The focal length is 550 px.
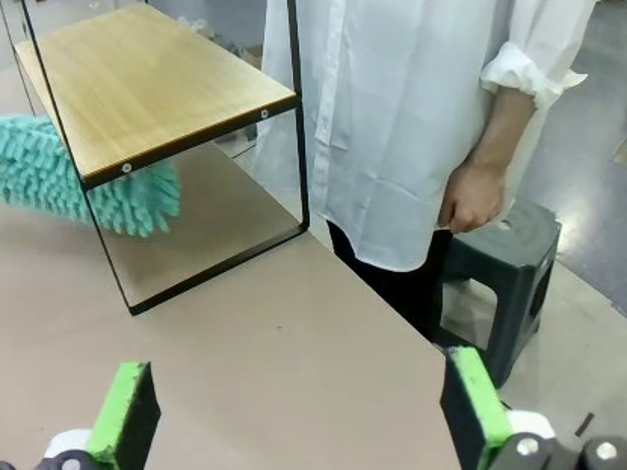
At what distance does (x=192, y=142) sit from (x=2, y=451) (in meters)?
0.311

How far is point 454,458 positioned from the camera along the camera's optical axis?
14.96 inches

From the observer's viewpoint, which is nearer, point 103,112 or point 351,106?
point 103,112

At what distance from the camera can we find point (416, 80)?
0.595 metres

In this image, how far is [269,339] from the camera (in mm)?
474

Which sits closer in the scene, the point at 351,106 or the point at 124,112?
the point at 124,112

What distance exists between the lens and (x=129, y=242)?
22.56 inches

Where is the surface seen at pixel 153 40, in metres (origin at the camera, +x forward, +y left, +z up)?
(0.597, 0.188, 0.230)

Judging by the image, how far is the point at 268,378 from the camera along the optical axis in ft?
1.456

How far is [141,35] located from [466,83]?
0.388 meters

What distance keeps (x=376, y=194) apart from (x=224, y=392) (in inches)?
14.47

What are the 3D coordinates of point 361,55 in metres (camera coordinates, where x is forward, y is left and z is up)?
(0.629, -0.060, 0.215)

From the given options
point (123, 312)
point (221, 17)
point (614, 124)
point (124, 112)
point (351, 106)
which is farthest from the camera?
point (221, 17)

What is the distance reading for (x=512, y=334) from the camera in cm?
125.3

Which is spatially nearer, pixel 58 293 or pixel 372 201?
pixel 58 293

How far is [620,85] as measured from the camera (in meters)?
2.607

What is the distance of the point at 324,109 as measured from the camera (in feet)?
2.311

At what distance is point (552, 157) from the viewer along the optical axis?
82.59 inches

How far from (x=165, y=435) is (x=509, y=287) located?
95.9cm

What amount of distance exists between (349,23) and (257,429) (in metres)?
0.467

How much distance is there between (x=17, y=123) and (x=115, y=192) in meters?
0.143

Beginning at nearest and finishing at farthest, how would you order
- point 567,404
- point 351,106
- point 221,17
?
point 351,106 → point 567,404 → point 221,17

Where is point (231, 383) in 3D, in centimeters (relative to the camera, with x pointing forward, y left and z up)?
(44.0, 6.7, -12.4)
